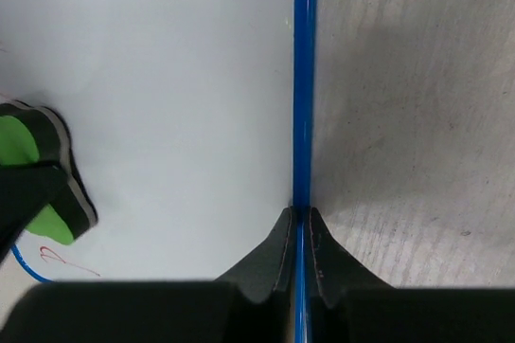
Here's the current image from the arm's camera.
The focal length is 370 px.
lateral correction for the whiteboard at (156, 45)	left
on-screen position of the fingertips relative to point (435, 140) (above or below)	below
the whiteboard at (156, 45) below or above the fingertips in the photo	above
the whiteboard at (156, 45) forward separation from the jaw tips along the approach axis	5 centimeters
